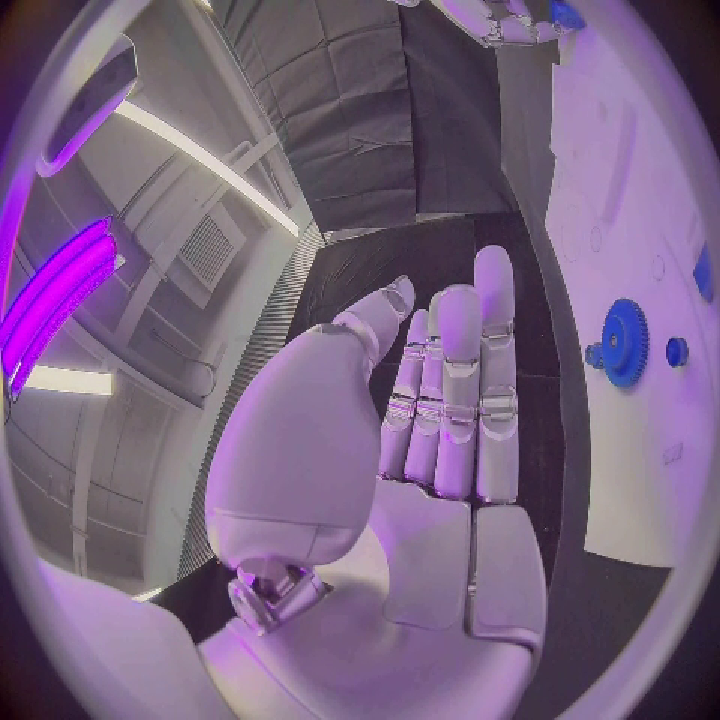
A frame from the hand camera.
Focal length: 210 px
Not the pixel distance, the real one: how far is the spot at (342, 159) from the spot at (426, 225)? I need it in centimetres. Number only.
51.8
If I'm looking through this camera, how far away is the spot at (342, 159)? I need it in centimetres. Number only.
83.6
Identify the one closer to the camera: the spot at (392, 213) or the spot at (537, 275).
spot at (537, 275)
